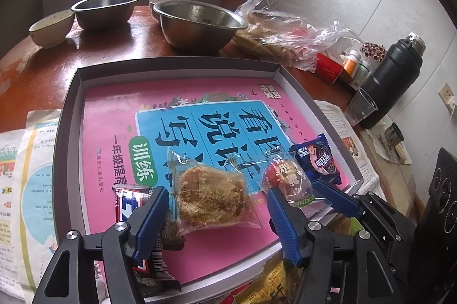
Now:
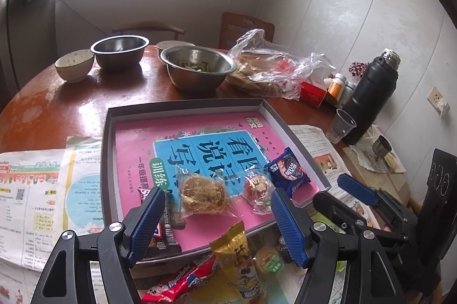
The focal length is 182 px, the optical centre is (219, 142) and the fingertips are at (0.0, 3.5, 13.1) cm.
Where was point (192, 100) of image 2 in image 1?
[191, 57]
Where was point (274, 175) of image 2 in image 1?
[301, 162]
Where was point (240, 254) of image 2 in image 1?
[277, 297]
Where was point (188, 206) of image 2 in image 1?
[188, 218]
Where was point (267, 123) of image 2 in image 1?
[285, 94]
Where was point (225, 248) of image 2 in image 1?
[257, 296]
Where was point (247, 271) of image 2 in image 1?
out of view
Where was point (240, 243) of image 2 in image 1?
[278, 283]
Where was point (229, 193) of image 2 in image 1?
[248, 190]
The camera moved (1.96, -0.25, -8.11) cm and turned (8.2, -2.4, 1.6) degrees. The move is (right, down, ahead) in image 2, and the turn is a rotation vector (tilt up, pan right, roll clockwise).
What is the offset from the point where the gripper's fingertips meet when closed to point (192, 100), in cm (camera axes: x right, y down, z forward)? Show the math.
Same point in image 1: (191, 57)
Lens distortion: too large to triangulate
Depth ≈ 30.4 cm
Right of the camera ≈ -4.8 cm
Down from the camera ≈ -7.2 cm
Offset = (right, down, depth) - fingertips = (-4.8, -7.2, 30.4) - (0.0, 3.5, 13.1) = (-4.8, -10.7, 17.3) cm
If I closed now, would that point be between the fingertips? no
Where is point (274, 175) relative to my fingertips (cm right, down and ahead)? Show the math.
Same point in image 1: (301, 162)
Lens distortion: too large to triangulate
Depth ≈ 24.4 cm
Right of the camera ≈ 7.6 cm
Down from the camera ≈ 4.6 cm
Offset = (right, down, depth) - fingertips = (7.6, 4.6, 24.4) - (0.0, 3.5, 13.1) = (7.6, 1.1, 11.3) cm
If I closed now, would that point be between the fingertips? no
